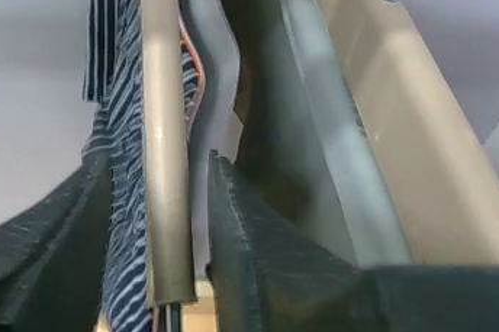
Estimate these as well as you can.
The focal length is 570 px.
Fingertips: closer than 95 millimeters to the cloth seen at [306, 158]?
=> yes
